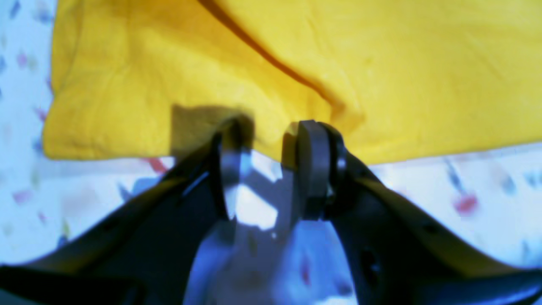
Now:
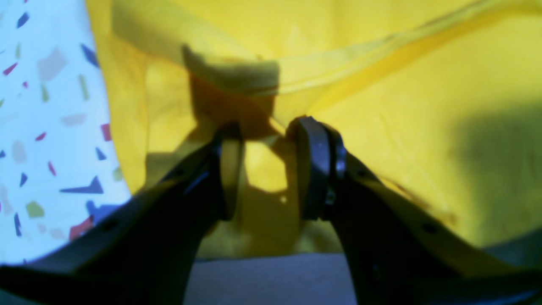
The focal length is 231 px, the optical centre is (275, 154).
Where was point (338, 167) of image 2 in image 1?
on the gripper
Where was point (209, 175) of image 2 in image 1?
on the gripper
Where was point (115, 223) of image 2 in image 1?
on the gripper
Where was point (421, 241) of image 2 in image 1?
on the gripper
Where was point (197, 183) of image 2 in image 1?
on the gripper
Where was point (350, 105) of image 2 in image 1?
hidden
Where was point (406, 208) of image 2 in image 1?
on the gripper
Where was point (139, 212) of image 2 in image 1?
on the gripper
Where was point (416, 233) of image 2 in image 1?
on the gripper
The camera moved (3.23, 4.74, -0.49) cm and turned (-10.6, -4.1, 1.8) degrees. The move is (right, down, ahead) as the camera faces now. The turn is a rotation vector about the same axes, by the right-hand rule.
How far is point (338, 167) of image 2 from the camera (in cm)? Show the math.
In image 1: it moves with the camera, so can't triangulate
Depth by eye ≈ 8.5 cm
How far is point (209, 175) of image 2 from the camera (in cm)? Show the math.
In image 1: it moves with the camera, so can't triangulate
Depth by eye ≈ 8.9 cm
